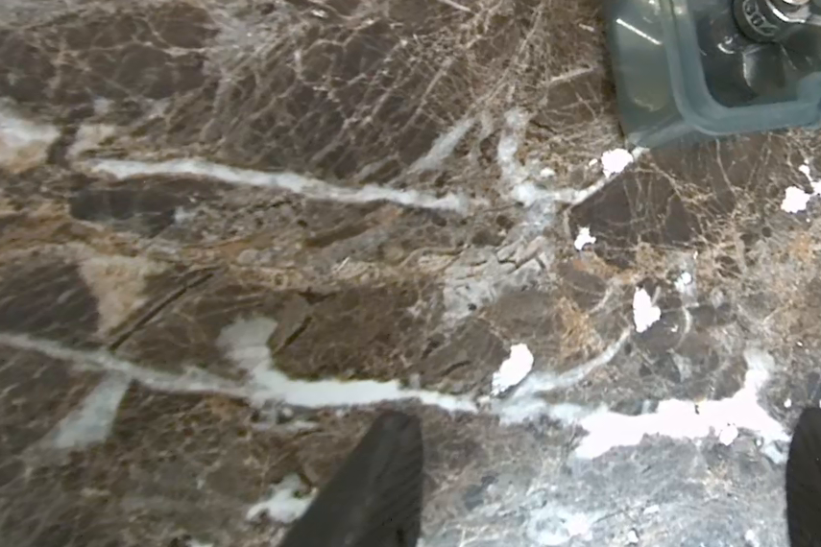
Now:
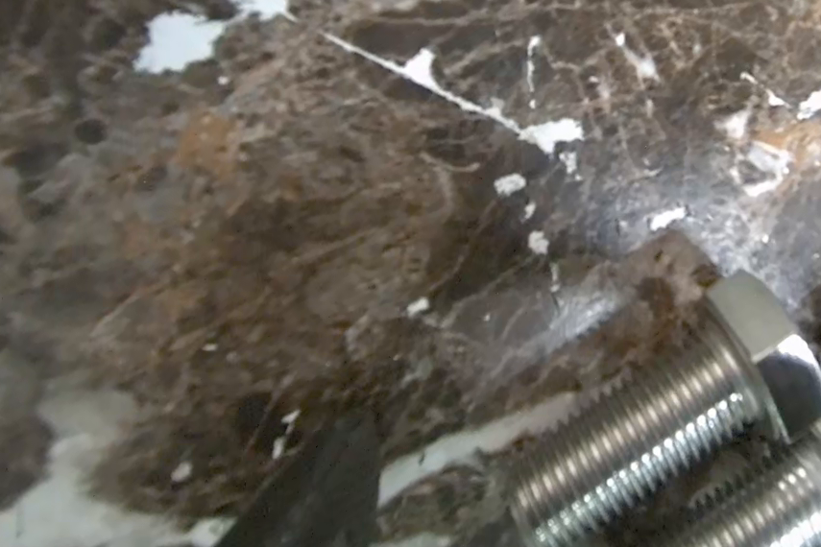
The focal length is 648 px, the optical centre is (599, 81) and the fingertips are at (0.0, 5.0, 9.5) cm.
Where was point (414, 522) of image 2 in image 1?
out of view
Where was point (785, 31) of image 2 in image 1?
out of view
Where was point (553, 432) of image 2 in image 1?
out of view
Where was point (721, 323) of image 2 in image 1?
out of view
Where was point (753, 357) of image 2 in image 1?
out of view
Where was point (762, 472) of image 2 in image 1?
out of view
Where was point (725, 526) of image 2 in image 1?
out of view
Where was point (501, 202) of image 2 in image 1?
out of view
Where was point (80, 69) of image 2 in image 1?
[764, 204]
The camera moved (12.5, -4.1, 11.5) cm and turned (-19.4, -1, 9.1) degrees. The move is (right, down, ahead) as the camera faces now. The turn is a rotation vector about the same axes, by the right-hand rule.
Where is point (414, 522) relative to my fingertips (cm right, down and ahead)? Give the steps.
In image 1: out of view, so can't triangulate
Depth ≈ 10.1 cm
Right of the camera ≈ -2.9 cm
Down from the camera ≈ 6.5 cm
From the fingertips = (right, down, depth) − fingertips = (-2.9, 6.5, 10.1) − (0.0, 5.0, 9.5) = (-2.9, 1.5, 0.6) cm
Would the fingertips close on that exact spot? maybe
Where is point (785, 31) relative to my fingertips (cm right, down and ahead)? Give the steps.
In image 1: out of view, so can't triangulate
Depth ≈ 12.6 cm
Right of the camera = (x − centre x) × depth / focal length = (785 − 599) × 12.6 / 648 = 3.6 cm
Down from the camera = (y − centre y) × depth / focal length = (31 − 81) × 12.6 / 648 = -1.0 cm
From the fingertips = (right, down, depth) − fingertips = (3.6, -1.0, 12.6) − (0.0, 5.0, 9.5) = (3.6, -6.0, 3.1) cm
Would the fingertips close on that exact spot? no
